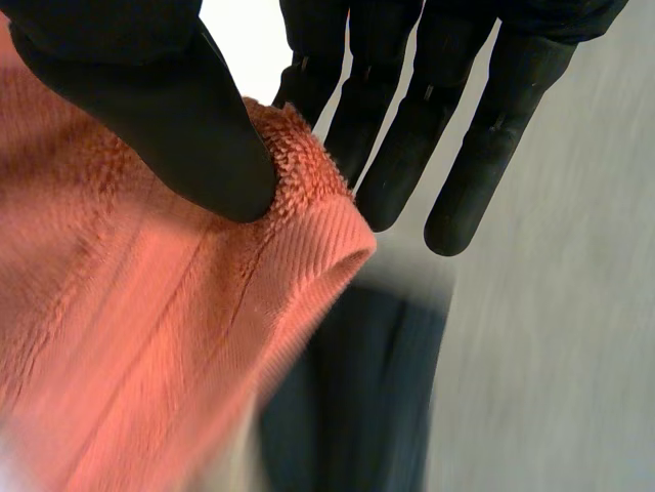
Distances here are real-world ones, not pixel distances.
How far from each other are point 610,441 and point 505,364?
0.574 feet

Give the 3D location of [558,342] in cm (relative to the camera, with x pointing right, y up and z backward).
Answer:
(33.9, -14.5, -57.9)

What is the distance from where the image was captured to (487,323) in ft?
1.987

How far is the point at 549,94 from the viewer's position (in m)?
0.538

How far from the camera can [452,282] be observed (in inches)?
24.13

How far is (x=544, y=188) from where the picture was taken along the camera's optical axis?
1.825 feet

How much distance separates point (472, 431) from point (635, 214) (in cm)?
39.4

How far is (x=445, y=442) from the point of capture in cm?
65.2

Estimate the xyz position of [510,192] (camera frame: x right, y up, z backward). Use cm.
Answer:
(26.4, 7.2, -57.1)

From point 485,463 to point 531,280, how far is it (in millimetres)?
306

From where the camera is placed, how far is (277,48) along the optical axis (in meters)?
0.555

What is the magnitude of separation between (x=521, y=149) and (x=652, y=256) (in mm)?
220

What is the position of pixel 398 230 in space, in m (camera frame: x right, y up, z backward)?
(0.116, 0.019, -0.628)

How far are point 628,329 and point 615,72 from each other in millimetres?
343

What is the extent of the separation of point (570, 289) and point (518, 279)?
0.069 m

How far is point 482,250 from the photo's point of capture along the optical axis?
0.593m

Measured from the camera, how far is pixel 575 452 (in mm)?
592

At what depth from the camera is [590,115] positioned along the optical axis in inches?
20.77
